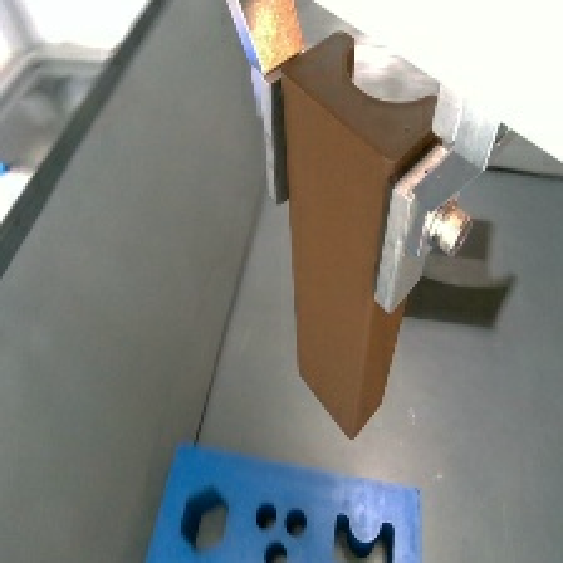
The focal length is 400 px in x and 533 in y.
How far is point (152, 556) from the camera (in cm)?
33.2
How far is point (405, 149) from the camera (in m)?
0.105
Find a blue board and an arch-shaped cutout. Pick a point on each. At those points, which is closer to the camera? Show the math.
Blue board: at (287, 546), depth ≈ 33.4 cm
Arch-shaped cutout: at (375, 559), depth ≈ 37.0 cm
Comparison: 33.4 < 37.0
Closer: blue board
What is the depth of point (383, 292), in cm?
13.3
